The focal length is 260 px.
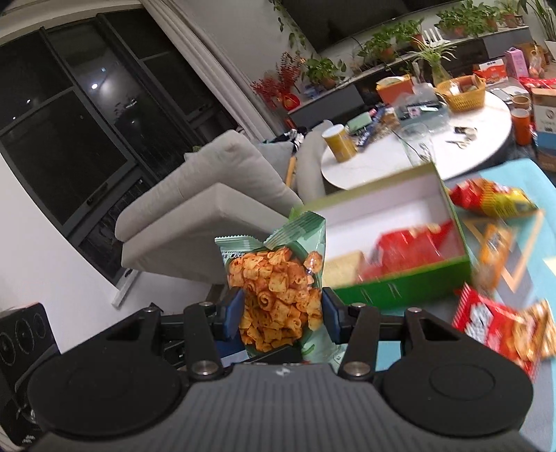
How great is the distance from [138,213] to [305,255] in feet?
2.360

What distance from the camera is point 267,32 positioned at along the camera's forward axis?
185.5 cm

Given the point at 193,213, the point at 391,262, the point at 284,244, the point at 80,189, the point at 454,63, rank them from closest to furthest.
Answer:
the point at 284,244 < the point at 391,262 < the point at 193,213 < the point at 80,189 < the point at 454,63

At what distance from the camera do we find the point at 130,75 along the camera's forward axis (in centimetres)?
139.6

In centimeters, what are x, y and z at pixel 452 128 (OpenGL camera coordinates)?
(53.5, 32.2, -62.9)

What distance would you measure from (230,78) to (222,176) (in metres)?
1.929

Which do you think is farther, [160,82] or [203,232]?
[160,82]

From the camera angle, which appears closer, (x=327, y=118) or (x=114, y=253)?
(x=114, y=253)

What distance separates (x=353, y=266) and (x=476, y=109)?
77.2cm

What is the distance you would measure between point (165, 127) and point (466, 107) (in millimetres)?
1782

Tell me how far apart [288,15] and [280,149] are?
6.235ft

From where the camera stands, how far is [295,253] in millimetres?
144

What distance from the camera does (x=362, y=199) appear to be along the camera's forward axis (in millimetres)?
434

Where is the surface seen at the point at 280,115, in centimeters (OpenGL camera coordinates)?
(-0.3, 112.1, -232.1)

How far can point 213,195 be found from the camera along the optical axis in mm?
535

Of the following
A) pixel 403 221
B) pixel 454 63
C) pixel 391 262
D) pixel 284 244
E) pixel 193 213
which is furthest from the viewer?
pixel 454 63

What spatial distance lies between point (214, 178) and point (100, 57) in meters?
1.670

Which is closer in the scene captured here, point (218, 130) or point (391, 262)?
point (391, 262)

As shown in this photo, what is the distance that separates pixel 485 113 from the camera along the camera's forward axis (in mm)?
570

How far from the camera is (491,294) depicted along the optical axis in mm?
199

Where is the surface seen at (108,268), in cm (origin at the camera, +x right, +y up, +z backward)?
(-82.7, -17.8, -104.1)

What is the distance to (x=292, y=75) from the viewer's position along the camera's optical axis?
205.0cm

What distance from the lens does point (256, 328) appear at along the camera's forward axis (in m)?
0.135
